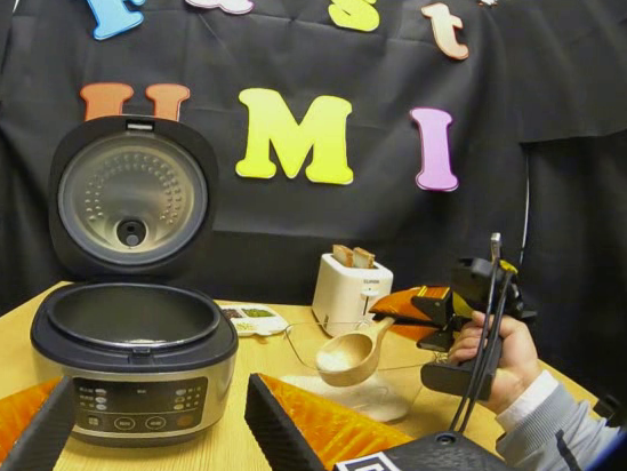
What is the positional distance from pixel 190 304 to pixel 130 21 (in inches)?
38.57

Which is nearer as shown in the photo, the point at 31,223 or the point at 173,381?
the point at 173,381

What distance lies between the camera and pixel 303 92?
3.233 feet

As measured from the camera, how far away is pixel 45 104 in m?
0.746

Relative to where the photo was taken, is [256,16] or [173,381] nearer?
[173,381]

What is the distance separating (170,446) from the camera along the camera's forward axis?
1.029 feet

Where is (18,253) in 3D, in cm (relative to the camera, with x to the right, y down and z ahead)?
(-81.6, 6.6, 78.0)

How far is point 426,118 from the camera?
1.075 m

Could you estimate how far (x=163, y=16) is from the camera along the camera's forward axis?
33.03 inches

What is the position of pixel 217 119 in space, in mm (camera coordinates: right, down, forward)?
(-245, -360, 925)

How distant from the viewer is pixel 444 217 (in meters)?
1.094

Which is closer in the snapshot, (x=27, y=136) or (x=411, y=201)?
(x=27, y=136)

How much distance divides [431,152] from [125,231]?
945 millimetres

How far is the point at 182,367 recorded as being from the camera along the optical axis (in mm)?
282

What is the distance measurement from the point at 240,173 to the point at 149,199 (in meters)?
0.543

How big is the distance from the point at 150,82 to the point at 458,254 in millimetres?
1066

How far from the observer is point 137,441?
27.8cm
